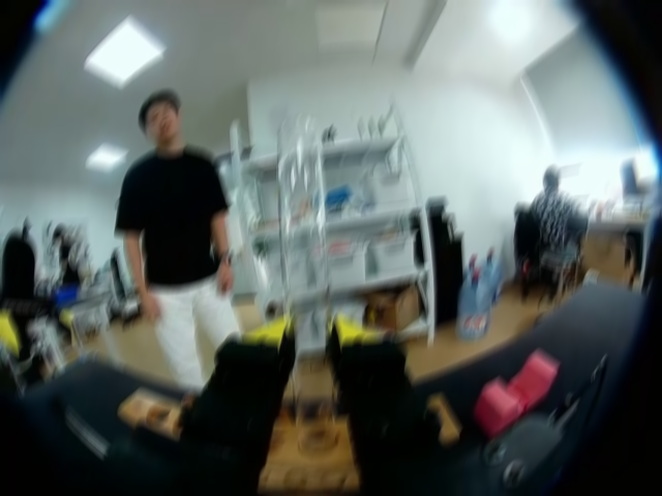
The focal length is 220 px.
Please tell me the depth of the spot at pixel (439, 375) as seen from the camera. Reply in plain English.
Its depth is about 0.6ft.
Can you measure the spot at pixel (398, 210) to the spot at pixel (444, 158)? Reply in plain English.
Around 3.1ft.
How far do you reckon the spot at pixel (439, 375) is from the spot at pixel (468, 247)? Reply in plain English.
6.5ft or so.
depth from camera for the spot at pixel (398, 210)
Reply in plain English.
Its depth is about 4.2ft.
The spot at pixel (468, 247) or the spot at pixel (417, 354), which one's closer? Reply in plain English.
Pretty sure it's the spot at pixel (417, 354).
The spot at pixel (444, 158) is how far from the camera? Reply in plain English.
Somewhere near 5.4ft.
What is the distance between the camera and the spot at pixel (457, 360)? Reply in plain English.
Its depth is about 3.4ft.
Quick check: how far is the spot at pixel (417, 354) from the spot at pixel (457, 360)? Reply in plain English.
1.0ft
